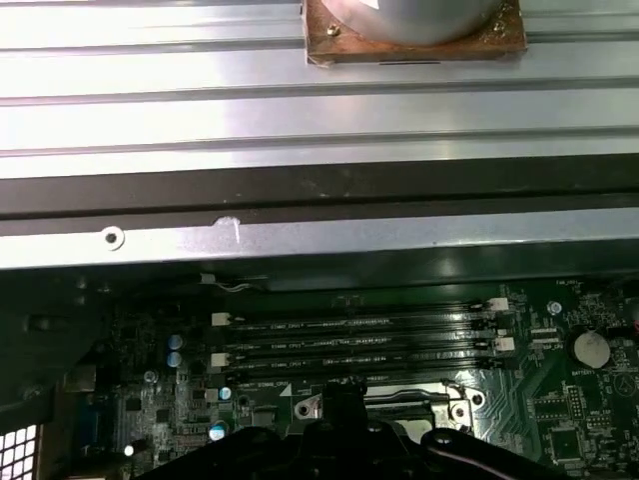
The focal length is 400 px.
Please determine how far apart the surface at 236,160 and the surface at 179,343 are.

12.0 centimeters

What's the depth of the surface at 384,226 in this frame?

8.1 centimeters

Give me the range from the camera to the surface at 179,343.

21.3 centimeters

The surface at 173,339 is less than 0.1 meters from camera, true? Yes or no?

no

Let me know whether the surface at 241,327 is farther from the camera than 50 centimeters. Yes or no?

no

